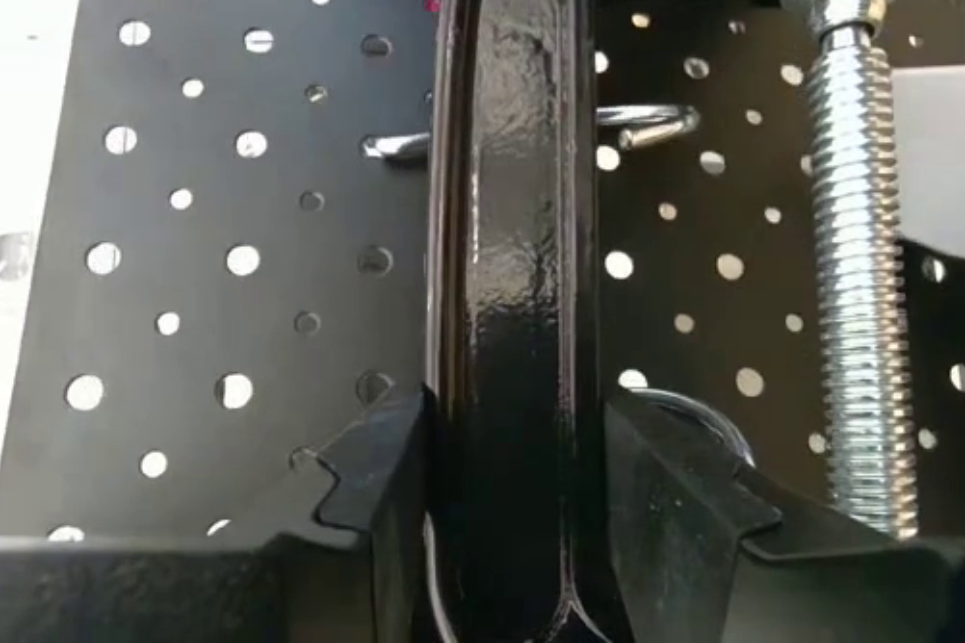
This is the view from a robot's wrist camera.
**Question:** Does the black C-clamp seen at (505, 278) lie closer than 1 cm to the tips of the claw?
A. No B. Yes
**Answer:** A

